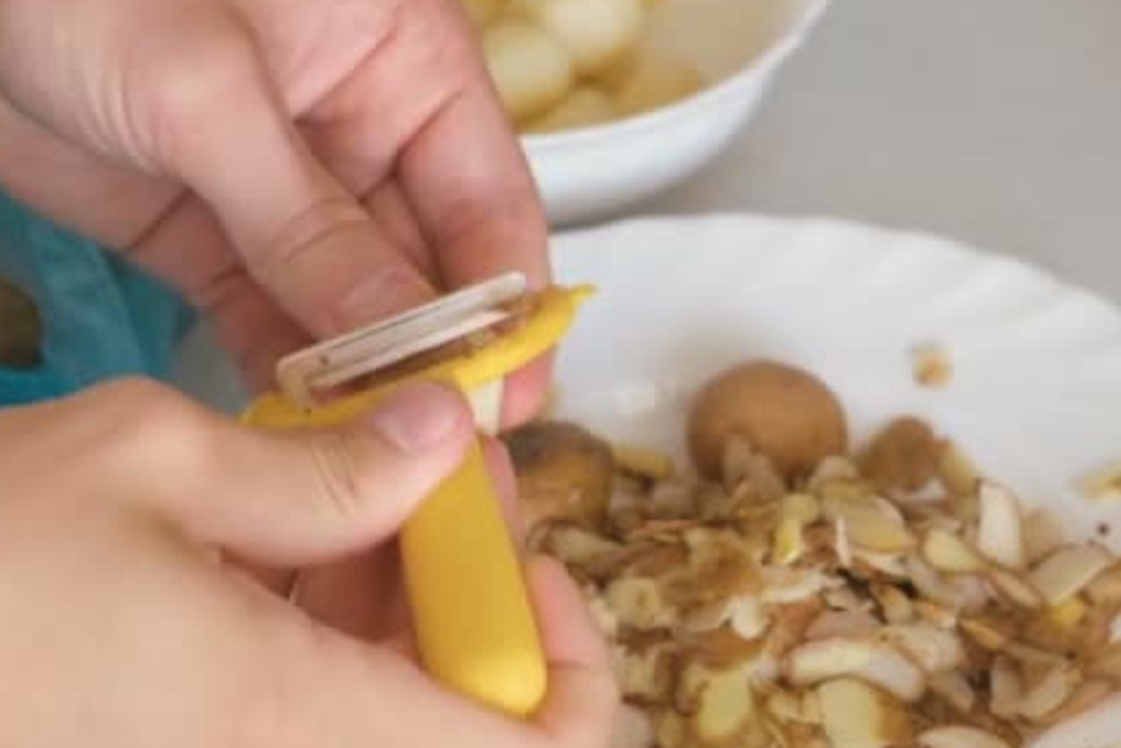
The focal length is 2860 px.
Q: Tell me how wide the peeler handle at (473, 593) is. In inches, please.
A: Looks like 0.9 inches.
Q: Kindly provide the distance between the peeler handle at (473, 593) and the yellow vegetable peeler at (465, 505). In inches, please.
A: It's about 1.0 inches.
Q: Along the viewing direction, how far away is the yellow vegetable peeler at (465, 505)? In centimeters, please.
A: 58.5 centimeters, roughly.
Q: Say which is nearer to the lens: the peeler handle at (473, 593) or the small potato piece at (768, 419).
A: The peeler handle, I think.
